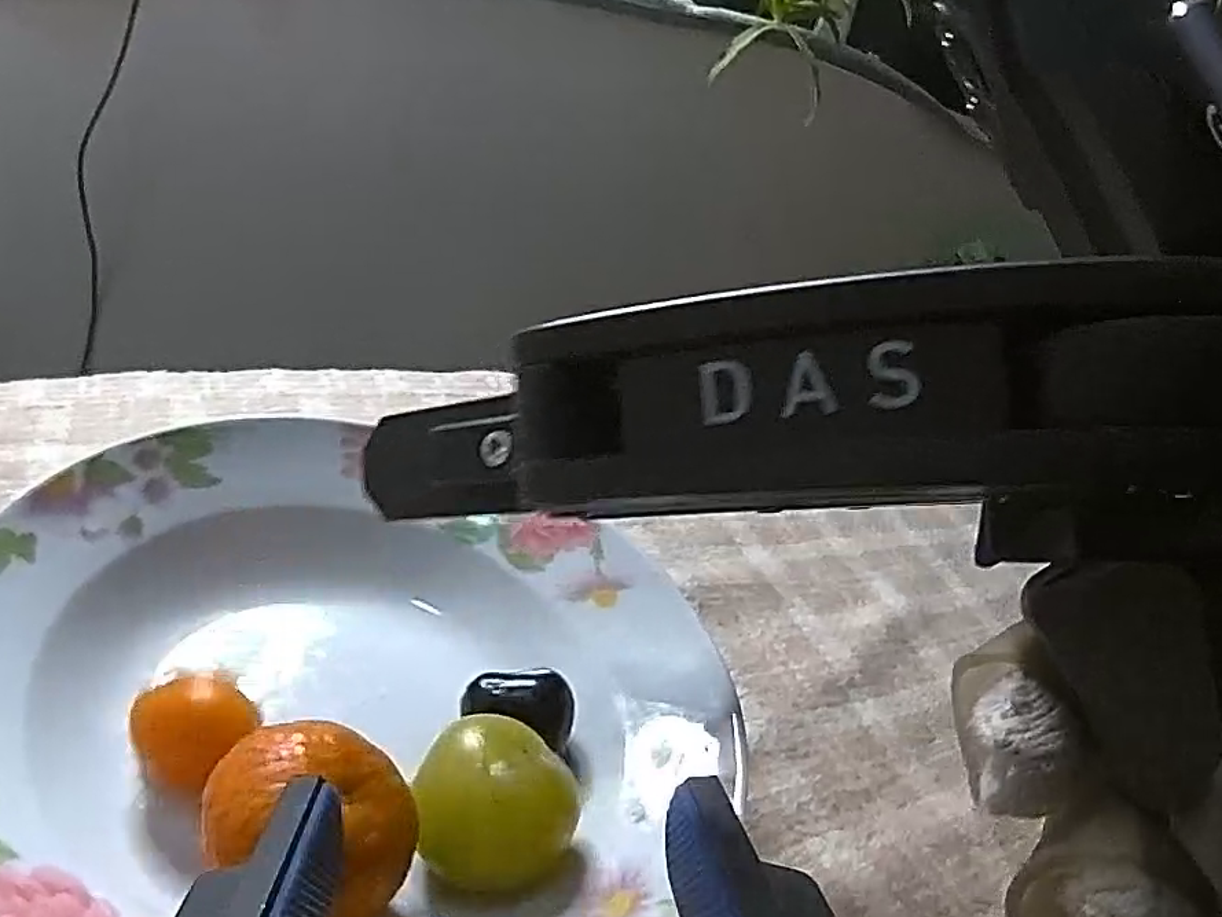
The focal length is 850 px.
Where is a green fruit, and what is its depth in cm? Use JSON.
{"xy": [494, 796], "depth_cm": 14.9}
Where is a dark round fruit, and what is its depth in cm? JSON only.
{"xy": [532, 697], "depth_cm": 18.0}
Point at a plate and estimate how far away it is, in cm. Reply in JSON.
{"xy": [234, 549], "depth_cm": 21.2}
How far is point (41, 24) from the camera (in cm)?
37.4
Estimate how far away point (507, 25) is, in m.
0.50
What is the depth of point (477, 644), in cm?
21.5
